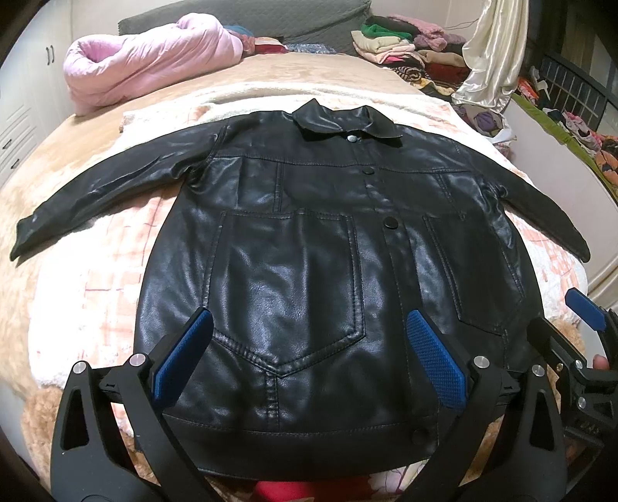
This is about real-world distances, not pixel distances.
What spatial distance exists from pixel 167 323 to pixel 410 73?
1829mm

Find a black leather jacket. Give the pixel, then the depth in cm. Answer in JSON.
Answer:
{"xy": [309, 239], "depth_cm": 21.4}

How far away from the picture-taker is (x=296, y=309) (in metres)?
0.179

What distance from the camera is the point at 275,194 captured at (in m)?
0.264

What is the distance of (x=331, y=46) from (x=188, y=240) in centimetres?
204.9

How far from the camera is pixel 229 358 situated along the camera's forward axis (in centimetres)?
15.1

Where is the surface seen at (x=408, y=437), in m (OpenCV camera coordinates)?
(0.074, 0.143, 0.123)

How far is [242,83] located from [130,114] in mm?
317

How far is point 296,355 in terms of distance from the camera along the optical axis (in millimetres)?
160

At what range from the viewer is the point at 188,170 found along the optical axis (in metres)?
0.256

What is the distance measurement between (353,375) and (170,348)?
0.429ft

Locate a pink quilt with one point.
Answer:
(147, 66)

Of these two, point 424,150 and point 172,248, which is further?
point 424,150

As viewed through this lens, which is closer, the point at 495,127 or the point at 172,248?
the point at 172,248

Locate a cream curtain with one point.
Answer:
[494, 58]

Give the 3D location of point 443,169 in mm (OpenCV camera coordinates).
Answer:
(220, -124, 329)

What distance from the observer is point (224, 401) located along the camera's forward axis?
13.3cm

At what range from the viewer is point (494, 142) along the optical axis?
3.534 ft

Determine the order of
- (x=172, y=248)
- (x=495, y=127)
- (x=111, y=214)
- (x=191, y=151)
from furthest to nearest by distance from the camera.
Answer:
1. (x=495, y=127)
2. (x=191, y=151)
3. (x=111, y=214)
4. (x=172, y=248)

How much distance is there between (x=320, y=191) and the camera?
0.276m
